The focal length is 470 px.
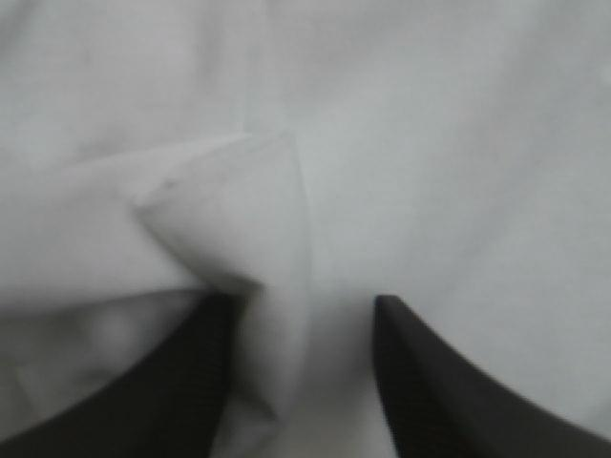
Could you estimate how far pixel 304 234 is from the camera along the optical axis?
12.1 cm

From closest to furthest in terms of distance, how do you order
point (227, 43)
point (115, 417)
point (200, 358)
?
point (115, 417) → point (200, 358) → point (227, 43)

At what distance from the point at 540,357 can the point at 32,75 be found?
6.16 inches

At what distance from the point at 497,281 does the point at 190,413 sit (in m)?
0.094

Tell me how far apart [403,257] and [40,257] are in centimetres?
9.1

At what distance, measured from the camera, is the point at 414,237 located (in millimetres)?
131

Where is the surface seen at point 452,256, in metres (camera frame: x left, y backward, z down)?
(-0.043, -0.134, 0.014)

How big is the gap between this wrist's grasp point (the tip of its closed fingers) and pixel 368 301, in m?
0.021

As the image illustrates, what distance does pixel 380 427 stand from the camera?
0.136m

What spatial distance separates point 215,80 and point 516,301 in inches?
4.13

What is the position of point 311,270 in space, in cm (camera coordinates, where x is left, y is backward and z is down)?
(-0.3, -12.6, 1.7)

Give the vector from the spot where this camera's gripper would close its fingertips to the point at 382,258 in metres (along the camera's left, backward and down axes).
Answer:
(-0.021, -0.010, -0.017)

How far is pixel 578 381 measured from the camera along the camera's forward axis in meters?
0.145

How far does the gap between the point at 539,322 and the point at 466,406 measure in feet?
0.274

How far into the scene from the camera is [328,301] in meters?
0.129

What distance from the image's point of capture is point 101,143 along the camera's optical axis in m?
0.114

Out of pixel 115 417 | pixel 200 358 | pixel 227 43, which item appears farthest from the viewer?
pixel 227 43

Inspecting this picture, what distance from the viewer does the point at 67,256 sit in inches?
4.31

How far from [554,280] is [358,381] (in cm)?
6.5

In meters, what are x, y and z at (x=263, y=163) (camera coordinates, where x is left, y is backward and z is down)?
(0.009, -0.115, -0.010)

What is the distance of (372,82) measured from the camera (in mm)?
124

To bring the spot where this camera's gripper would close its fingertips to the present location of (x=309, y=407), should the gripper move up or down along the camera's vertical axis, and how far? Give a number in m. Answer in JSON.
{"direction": "down", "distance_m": 0.025}

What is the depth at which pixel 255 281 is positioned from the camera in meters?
0.108

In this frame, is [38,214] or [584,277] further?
[584,277]

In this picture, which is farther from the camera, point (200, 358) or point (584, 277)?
point (584, 277)

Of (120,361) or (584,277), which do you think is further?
(584,277)

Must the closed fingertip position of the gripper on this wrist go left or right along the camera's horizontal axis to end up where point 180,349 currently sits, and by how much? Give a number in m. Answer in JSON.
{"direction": "left", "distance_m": 0.024}
